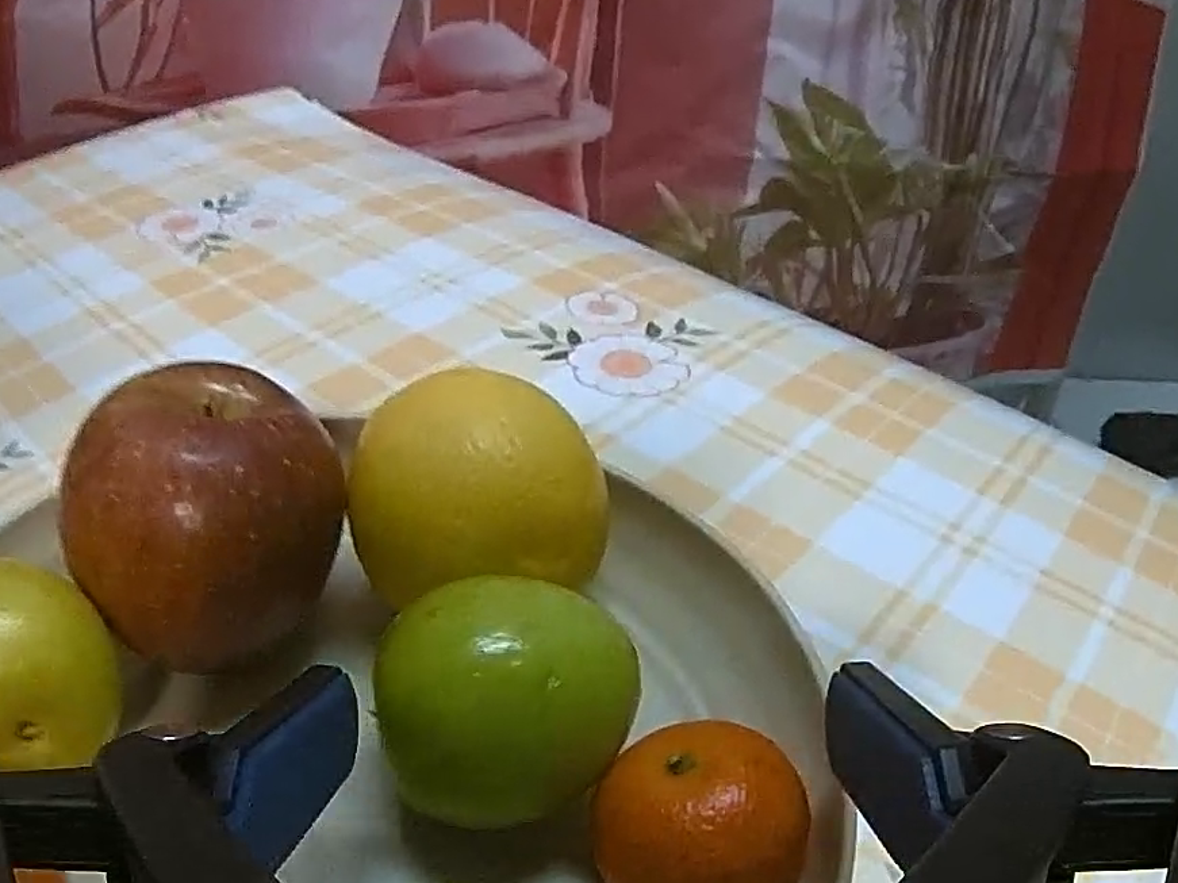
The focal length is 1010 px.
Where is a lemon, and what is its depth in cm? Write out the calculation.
Position in the image: (469, 478)
Endpoints: (349, 496), (601, 467)
Apparent span = √((601 − 349)² + (496 − 467)²) = 254 px
Actual span ≈ 5.2 cm
Depth = focal length × actual span ÷ apparent span = 1010 × 5.2 ÷ 254 = 20.7 cm
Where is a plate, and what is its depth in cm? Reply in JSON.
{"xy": [386, 880], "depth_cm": 17.2}
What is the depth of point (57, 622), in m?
0.165
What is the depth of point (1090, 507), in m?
0.287
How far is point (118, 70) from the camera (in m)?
0.568
